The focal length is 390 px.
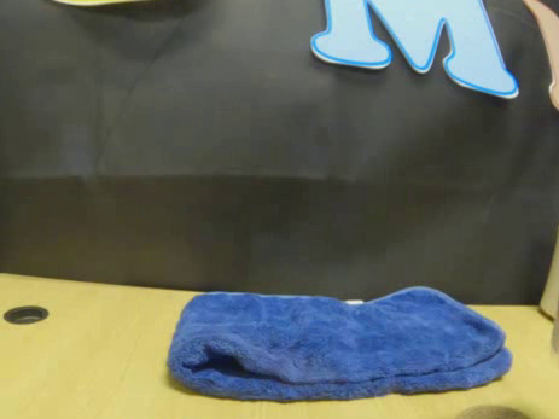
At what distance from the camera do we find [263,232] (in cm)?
54.7

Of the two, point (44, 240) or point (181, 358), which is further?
point (44, 240)

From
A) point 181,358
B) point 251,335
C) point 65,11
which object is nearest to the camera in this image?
point 181,358

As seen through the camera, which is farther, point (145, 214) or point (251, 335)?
point (145, 214)

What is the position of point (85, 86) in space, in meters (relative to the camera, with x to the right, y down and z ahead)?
(-0.268, -0.217, 0.493)

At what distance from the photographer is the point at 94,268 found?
20.61 inches

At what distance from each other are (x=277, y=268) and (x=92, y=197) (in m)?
0.294

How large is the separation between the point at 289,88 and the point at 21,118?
40.2 cm

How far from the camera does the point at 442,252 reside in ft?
1.916

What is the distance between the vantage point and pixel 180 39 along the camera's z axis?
513 mm

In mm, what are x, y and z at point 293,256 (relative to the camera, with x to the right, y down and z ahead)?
(22, 75, 555)

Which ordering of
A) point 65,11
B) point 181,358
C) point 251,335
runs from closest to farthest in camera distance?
point 181,358
point 251,335
point 65,11

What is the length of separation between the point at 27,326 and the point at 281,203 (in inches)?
14.93

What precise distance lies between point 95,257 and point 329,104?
432 mm

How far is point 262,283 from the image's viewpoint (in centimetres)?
55.5

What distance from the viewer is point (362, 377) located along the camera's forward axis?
309mm

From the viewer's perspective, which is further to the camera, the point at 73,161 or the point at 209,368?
the point at 73,161

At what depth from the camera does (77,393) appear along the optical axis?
0.796ft

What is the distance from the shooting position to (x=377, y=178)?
56.2 cm

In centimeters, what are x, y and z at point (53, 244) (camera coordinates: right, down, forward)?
(-33.9, 5.5, 51.0)

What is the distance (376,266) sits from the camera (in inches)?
22.50

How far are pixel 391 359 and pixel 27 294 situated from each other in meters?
0.472

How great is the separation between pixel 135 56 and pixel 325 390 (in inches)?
21.13
